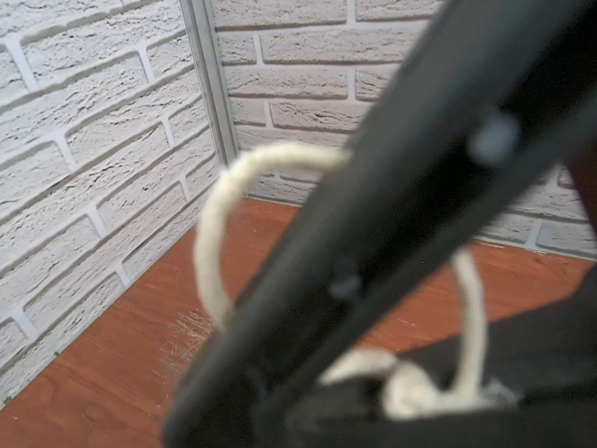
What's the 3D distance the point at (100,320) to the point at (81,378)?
8.3 cm
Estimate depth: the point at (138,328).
46.5 cm
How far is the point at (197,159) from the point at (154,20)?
19.5 cm
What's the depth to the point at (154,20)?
54.1 cm
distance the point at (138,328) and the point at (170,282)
8.2 cm
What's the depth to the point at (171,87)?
57.9 cm
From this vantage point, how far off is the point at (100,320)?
48.1 cm
